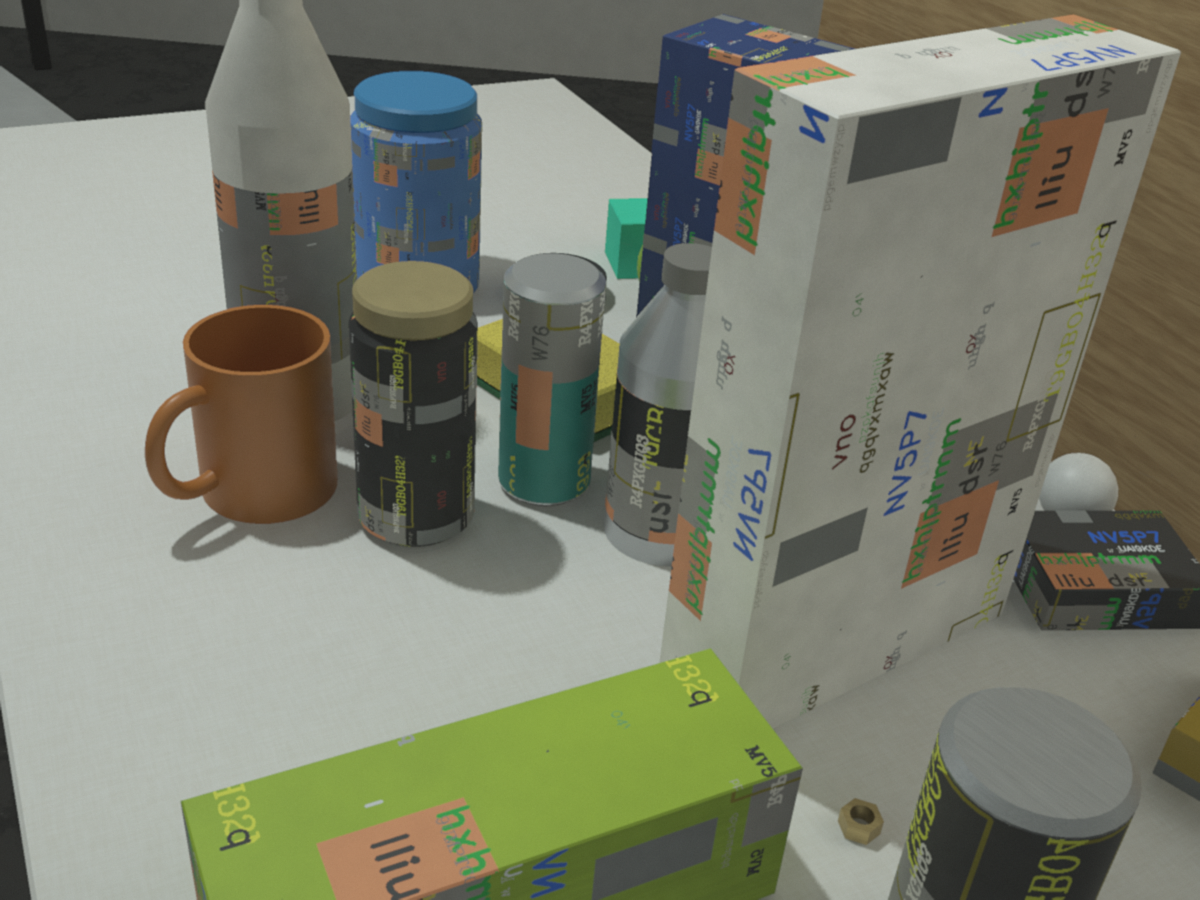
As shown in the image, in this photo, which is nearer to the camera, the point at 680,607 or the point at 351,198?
the point at 680,607

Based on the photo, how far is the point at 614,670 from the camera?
0.623 meters

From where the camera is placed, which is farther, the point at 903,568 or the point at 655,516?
the point at 655,516

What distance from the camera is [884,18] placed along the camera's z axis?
4.479ft

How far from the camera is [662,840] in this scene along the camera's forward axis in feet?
1.531

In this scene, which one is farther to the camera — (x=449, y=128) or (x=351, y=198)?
(x=449, y=128)

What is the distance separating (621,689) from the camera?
508 millimetres

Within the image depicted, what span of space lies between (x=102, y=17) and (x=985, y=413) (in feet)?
12.458

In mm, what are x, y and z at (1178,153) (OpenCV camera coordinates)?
(477, -244, 1070)

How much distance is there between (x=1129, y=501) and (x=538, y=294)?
2.484 feet

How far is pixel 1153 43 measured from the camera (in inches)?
20.35

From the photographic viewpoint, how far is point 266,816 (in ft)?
1.462

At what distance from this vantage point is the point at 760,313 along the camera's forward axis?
1.573ft

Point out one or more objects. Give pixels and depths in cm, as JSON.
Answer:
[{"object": "can", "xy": [549, 377], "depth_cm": 67.6}]

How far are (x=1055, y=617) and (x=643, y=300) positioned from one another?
31.6 centimetres

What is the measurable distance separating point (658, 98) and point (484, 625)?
323 millimetres

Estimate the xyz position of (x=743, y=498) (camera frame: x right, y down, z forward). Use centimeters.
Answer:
(5.7, 1.9, 52.0)

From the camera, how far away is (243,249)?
71.4 cm
